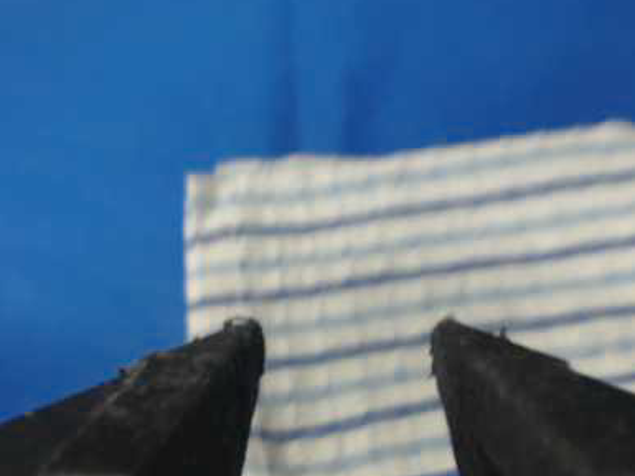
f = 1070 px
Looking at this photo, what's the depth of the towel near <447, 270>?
I'd estimate 39.4 centimetres.
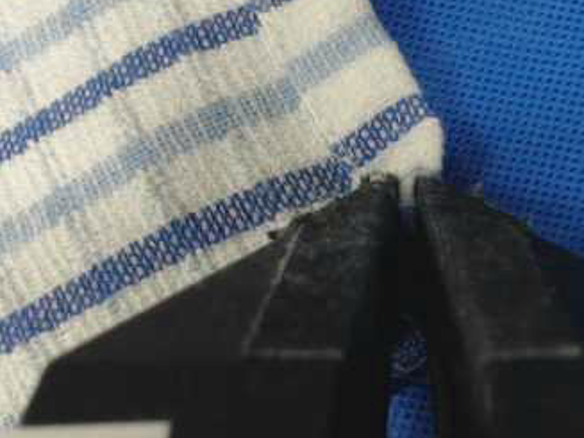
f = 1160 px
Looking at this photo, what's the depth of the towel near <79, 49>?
I'd estimate 18.1 centimetres.
